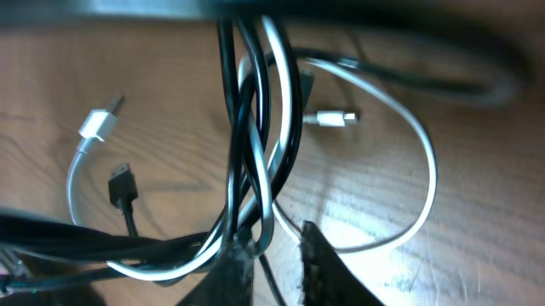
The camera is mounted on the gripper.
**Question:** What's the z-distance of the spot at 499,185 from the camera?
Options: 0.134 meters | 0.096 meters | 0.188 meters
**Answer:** 0.134 meters

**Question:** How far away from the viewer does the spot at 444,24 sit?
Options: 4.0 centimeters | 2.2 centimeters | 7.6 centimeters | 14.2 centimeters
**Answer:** 14.2 centimeters

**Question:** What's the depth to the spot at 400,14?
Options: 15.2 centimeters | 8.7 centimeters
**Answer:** 15.2 centimeters

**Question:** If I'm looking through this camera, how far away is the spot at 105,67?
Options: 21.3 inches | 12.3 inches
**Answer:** 12.3 inches

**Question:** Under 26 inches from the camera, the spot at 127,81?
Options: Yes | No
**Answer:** Yes

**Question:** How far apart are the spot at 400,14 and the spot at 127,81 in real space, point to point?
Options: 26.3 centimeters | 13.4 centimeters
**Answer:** 26.3 centimeters

